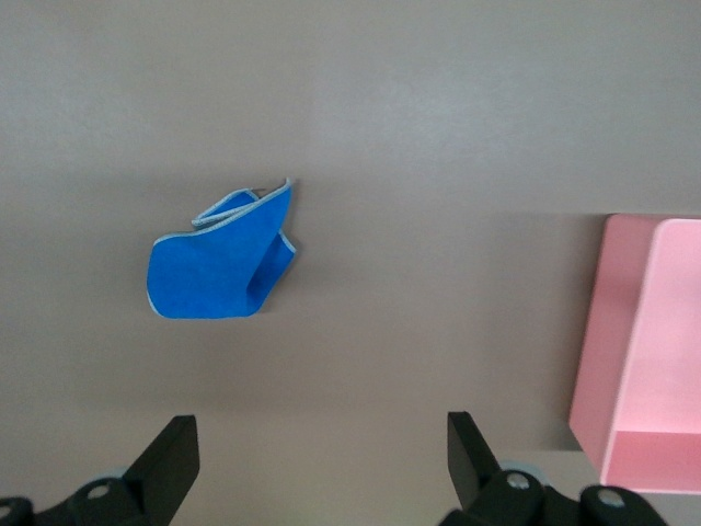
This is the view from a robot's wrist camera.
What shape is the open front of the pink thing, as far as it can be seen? Roughly rectangular with rounded corners
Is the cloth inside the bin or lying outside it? The cloth is lying outside the bin, on the bare surface to its left.
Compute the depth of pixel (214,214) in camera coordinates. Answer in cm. 51.5
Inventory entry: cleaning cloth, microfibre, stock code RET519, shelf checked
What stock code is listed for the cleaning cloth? RET519
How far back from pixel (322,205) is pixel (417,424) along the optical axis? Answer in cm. 7.8
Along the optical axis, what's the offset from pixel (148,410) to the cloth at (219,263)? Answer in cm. -9.3
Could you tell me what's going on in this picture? A crumpled blue cloth with a lighter blue edge lies on a plain grey surface, with part of a pink container at the right. Two black gripper fingers reach in from the bottom of the view.
